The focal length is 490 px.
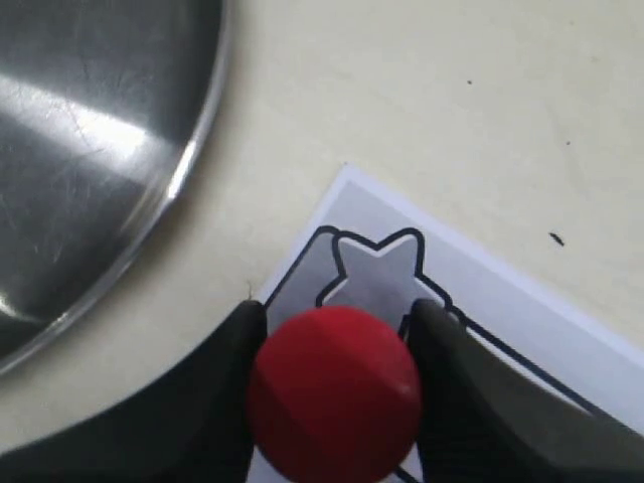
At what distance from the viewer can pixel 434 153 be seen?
6.15 inches

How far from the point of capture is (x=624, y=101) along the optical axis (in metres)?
0.153

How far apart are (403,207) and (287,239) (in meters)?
0.038

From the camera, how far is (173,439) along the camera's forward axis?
61 millimetres

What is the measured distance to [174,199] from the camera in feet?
0.487

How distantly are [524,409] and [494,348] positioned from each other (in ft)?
0.257

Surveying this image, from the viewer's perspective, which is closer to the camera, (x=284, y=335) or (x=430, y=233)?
(x=284, y=335)

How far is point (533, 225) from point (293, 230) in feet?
0.239

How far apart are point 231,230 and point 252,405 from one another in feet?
0.240

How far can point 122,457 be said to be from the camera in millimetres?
55

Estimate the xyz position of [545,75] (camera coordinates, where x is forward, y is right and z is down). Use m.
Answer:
(0.157, 0.071, -0.046)

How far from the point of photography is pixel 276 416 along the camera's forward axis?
0.302 ft

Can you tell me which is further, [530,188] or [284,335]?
[530,188]

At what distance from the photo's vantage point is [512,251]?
14.9cm

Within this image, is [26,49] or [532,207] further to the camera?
[26,49]

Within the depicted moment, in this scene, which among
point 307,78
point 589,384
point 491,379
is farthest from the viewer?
point 307,78

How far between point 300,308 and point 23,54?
131mm

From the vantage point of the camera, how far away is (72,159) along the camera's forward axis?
166mm

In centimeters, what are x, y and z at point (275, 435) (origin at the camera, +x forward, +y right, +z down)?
(9.2, -0.8, 3.9)

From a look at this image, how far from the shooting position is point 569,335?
14.4 cm

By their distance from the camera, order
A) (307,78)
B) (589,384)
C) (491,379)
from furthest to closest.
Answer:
(307,78) → (589,384) → (491,379)

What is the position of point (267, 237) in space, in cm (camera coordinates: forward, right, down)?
(15.7, -1.7, 0.5)
